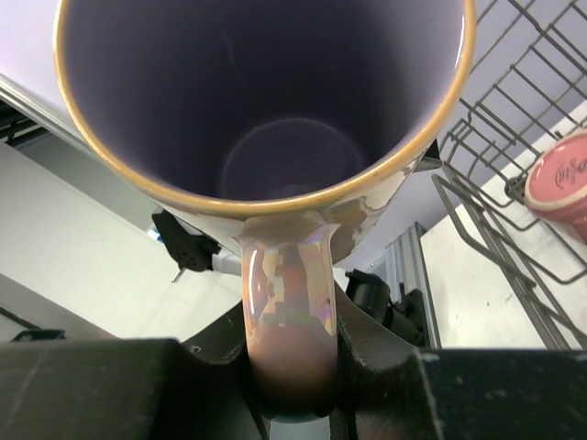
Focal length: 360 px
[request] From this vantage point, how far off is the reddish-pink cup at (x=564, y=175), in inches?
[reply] About 11.5 inches
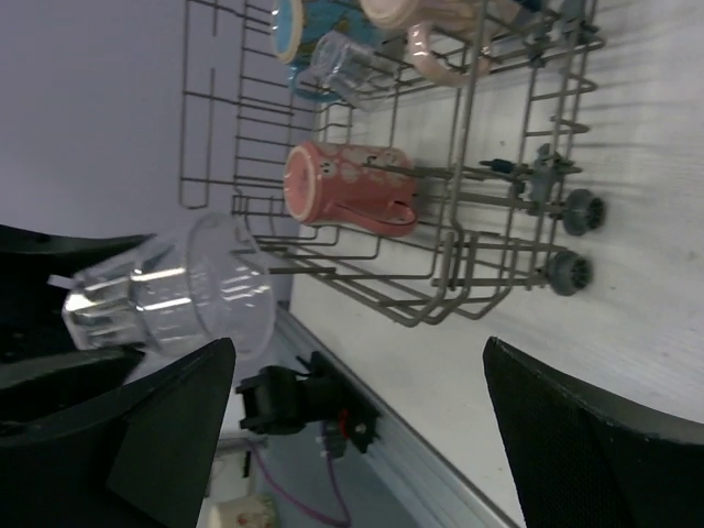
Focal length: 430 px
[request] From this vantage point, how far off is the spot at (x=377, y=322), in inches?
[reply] About 23.3 inches
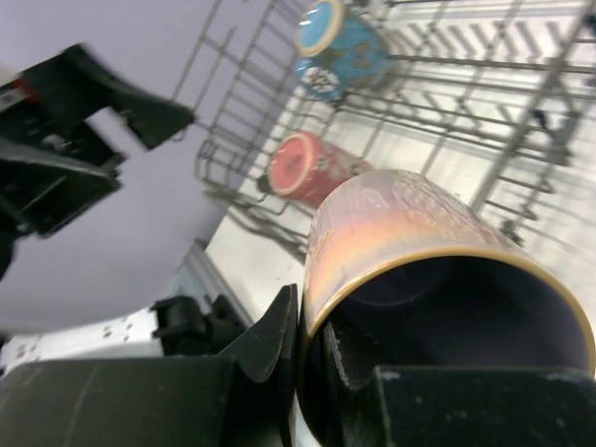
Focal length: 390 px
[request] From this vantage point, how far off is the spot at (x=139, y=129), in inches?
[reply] About 12.7 inches
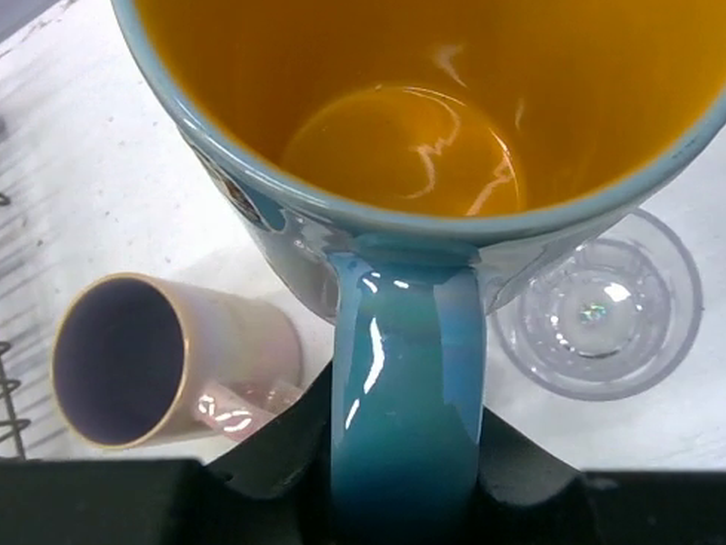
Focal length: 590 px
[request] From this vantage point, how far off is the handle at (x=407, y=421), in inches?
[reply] About 2.8 inches
